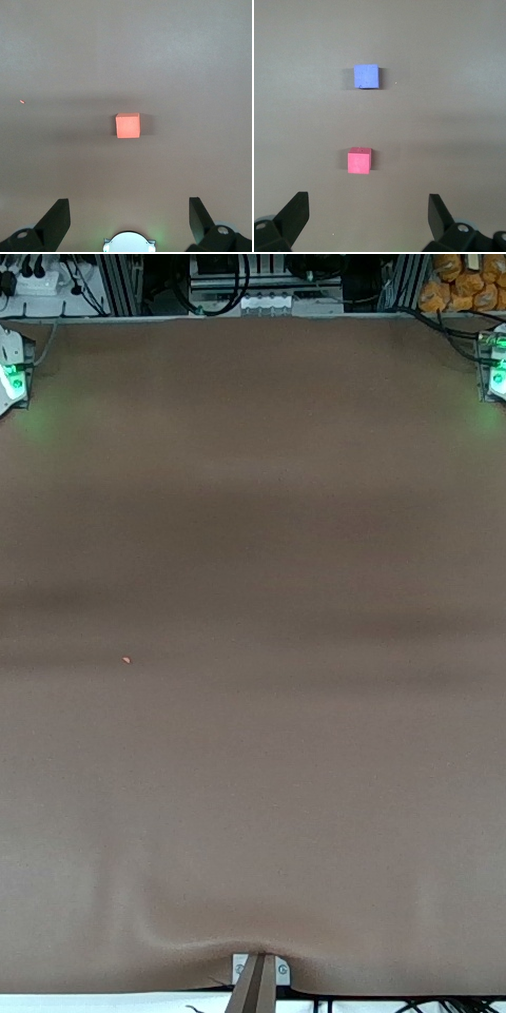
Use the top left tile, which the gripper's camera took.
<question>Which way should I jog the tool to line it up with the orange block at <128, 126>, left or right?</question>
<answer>Left</answer>
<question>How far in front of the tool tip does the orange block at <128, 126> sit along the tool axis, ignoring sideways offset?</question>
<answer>39.5 centimetres</answer>
